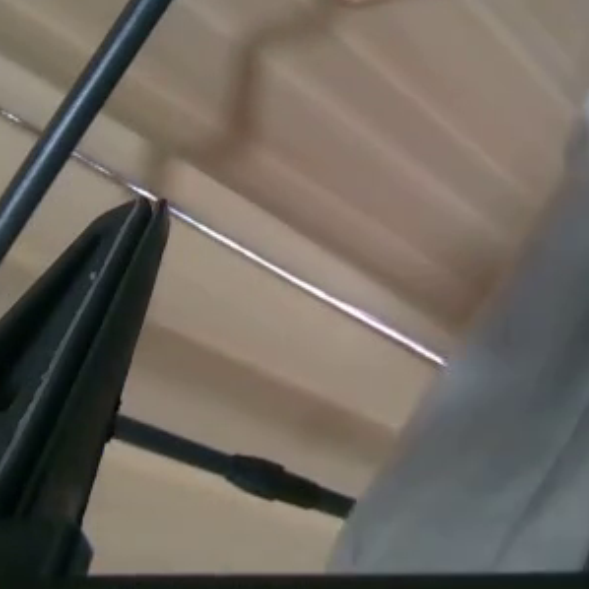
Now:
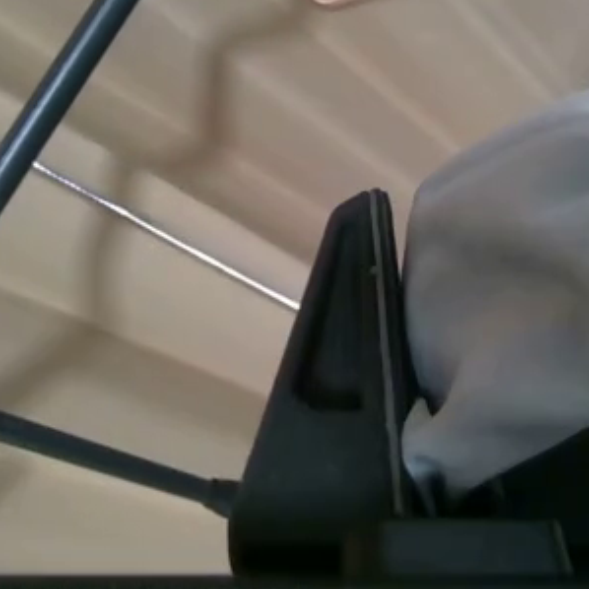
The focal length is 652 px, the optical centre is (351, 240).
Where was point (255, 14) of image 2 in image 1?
[280, 12]
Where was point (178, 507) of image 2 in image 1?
[199, 479]
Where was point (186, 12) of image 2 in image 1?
[216, 10]
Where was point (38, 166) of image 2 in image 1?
[74, 153]
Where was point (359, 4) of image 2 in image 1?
[381, 2]
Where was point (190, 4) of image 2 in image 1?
[219, 2]
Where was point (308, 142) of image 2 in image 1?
[330, 136]
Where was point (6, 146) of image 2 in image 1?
[48, 135]
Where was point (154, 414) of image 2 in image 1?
[179, 396]
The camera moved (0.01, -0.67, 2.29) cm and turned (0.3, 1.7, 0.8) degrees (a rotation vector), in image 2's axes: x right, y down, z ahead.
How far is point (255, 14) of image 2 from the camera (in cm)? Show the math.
Match in image 1: (280, 12)
Lens distortion: small
With the camera's turn undone = (280, 12) rotated by (-0.3, -1.7, -0.8) degrees = (257, 16)
Shift in x = 257 - 255 = 2 px, too small to triangulate
Depth ≈ 64.7 cm
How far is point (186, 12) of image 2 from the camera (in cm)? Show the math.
Match in image 1: (216, 10)
Lens distortion: small
With the camera's turn undone = (216, 10) rotated by (-0.3, -1.7, -0.8) degrees = (193, 14)
Shift in x = 193 - 186 = 7 px, too small to triangulate
Depth ≈ 61.1 cm
